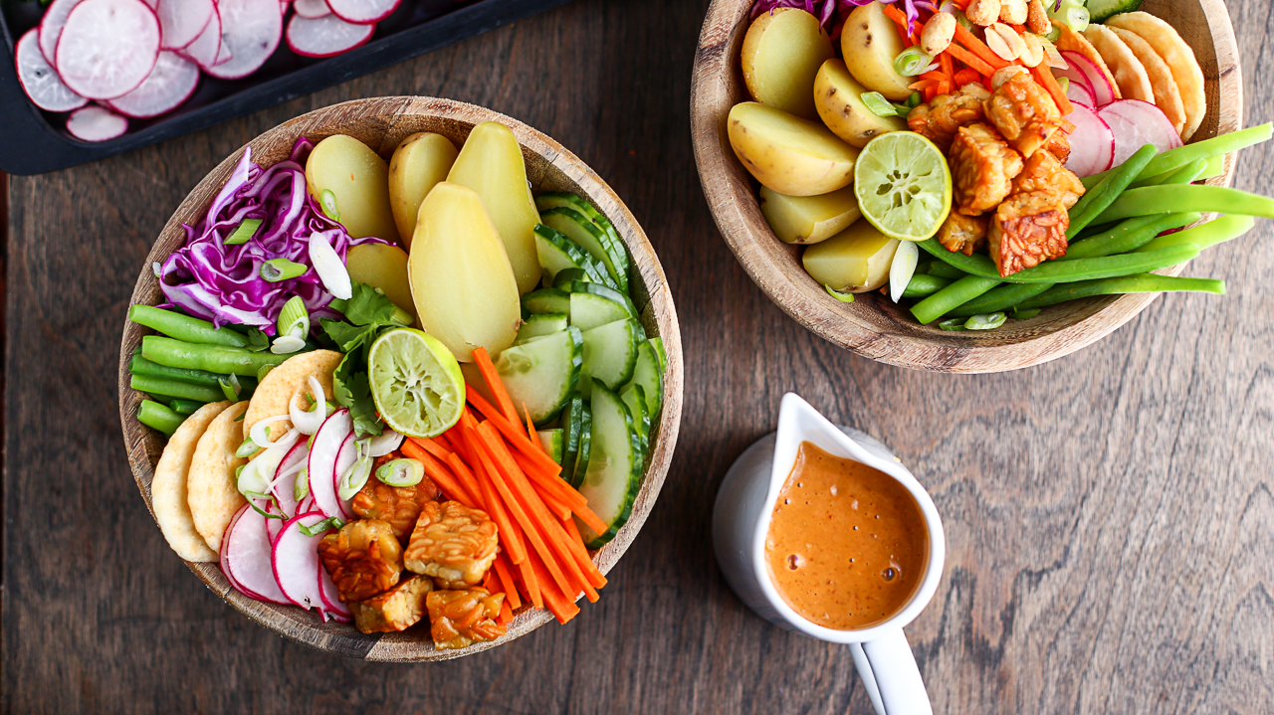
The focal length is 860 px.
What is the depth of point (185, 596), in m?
0.461
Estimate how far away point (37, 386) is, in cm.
46.3
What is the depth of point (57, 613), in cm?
46.1
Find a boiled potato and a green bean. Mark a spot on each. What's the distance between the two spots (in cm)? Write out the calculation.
Boiled potato: at (463, 273), depth: about 36.1 cm
Green bean: at (1123, 286), depth: about 36.6 cm
Gap across the image: about 27.9 cm
Depth gap = 36.6 - 36.1 = 0.5 cm
Distance = sqrt(gap across the image^2 + depth gap^2) = sqrt(27.9^2 + 0.5^2) = 27.9 cm
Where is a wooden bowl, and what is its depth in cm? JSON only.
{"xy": [383, 139], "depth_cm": 39.2}
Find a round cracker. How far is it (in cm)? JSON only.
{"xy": [176, 486], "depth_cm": 35.8}
